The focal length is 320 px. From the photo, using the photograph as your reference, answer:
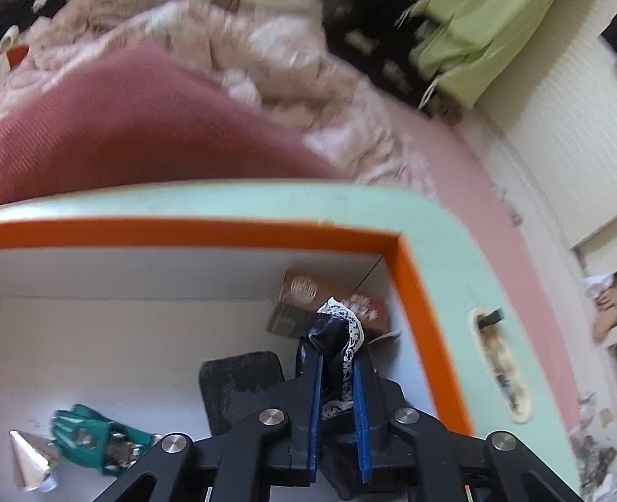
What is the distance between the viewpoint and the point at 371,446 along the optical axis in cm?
6.5

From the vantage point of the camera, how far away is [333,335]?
11.2 centimetres

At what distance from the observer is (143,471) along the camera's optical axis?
5.1 cm

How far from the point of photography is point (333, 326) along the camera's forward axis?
0.374 ft

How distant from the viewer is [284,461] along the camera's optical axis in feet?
0.20

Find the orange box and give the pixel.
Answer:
[172,232]

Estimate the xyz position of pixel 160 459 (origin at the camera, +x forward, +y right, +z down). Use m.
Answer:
(0.055, -0.036, 0.047)

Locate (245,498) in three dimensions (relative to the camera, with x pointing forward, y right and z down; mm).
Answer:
(47, -14, 48)

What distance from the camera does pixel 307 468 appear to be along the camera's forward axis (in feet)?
0.20

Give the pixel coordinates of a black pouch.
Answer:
(238, 383)

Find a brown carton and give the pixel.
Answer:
(305, 301)

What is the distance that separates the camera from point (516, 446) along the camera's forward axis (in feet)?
0.17

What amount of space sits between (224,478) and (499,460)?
0.205ft

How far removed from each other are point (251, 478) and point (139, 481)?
0.03m

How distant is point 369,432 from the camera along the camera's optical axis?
0.230 ft
